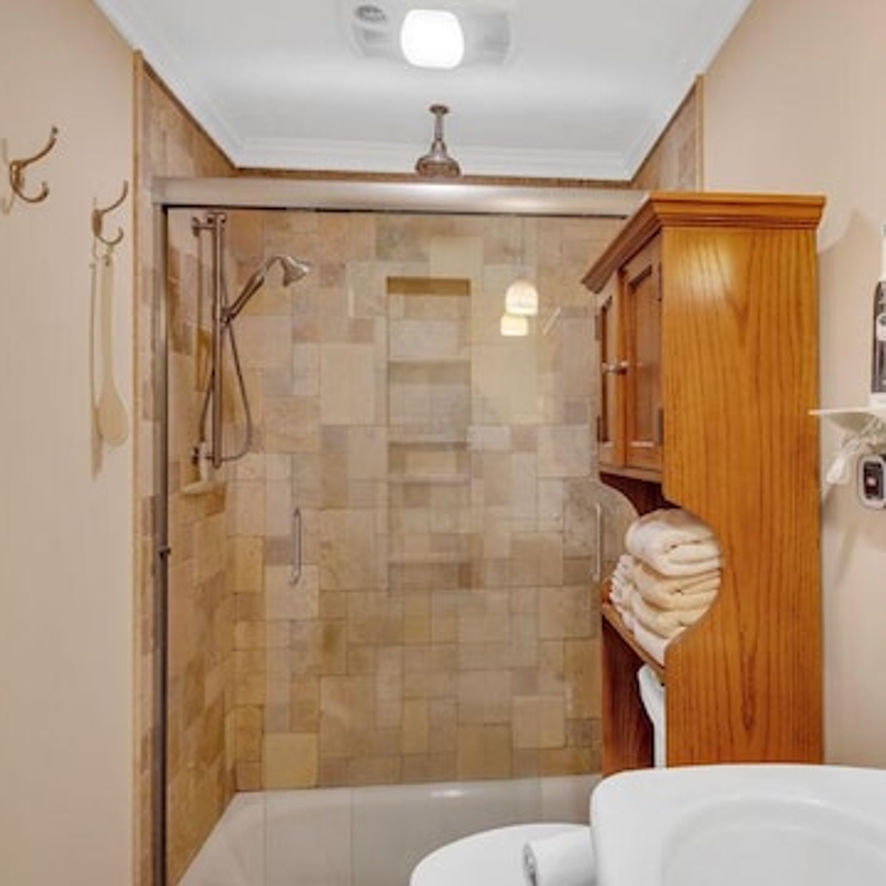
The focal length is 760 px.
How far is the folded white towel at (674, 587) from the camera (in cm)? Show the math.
Edges: (629, 578), (719, 586)
True size ~ 16.0 cm
Size in the image = sqrt((719 - 629)**2 + (586 - 578)**2) = 90 px
Distance = focal length * true size / size in the image = 760 * 16.0 / 90 = 135.1 cm
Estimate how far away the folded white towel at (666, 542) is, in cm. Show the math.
Edges: (623, 544), (718, 544)
True size ~ 16.7 cm
Size in the image = 718 - 623 = 95 px
Distance = focal length * true size / size in the image = 760 * 16.7 / 95 = 133.6 cm
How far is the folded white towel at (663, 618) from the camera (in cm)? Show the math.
Edges: (628, 598), (706, 613)
True size ~ 14.1 cm
Size in the image = sqrt((706 - 628)**2 + (613 - 598)**2) = 79 px
Distance = focal length * true size / size in the image = 760 * 14.1 / 79 = 135.6 cm
